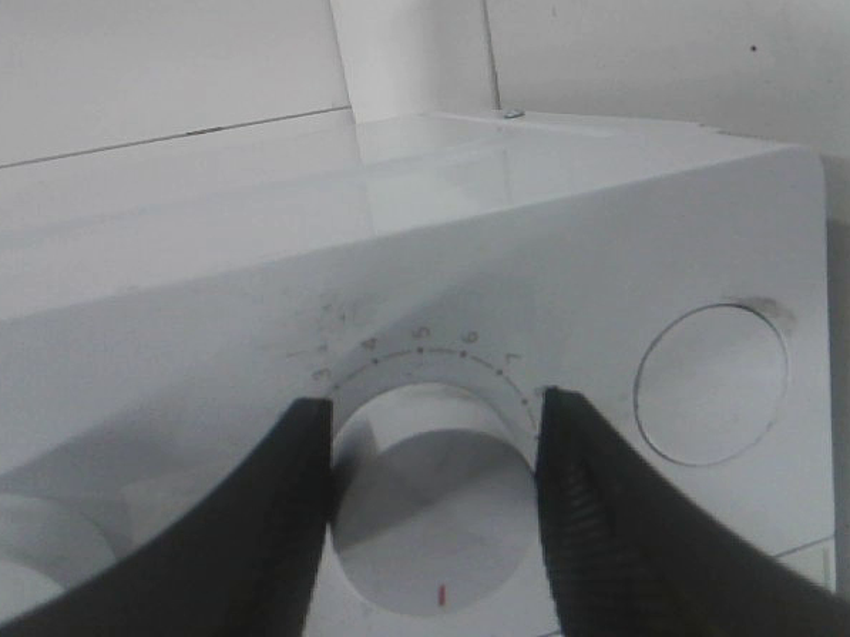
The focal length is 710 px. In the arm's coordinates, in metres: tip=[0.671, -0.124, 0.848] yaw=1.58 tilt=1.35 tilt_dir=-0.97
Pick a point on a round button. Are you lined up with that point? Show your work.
Round button: pixel (711, 376)
Spot straight below the gripper: (435, 452)
Offset right in the picture ≈ -0.006 m (measured in the arm's xy plane; from this camera angle, the point appears right of the landing spot)
Offset up in the picture ≈ -0.016 m (measured in the arm's xy plane; from this camera angle, the point appears above the landing spot)
Picture right, in the arm's axes = (cos(yaw), sin(yaw)) = (cos(1.58), sin(1.58)) = (-0.009, 1.000)
Picture up, in the arm's axes = (-sin(yaw), cos(yaw)) = (-1.000, -0.009)
Move = offset right × picture right + offset up × picture up = -0.006 × (-0.009, 1.000) + (-0.016) × (-1.000, -0.009) = (0.016, -0.006) m
New position = tip + move = (0.671, -0.124) + (0.016, -0.006) = (0.687, -0.130) m
Length of the move = √(0.016² + (-0.006)²) = 0.017 m
Lined up (within 0.02 m)? 0.017 < 0.02, so yes
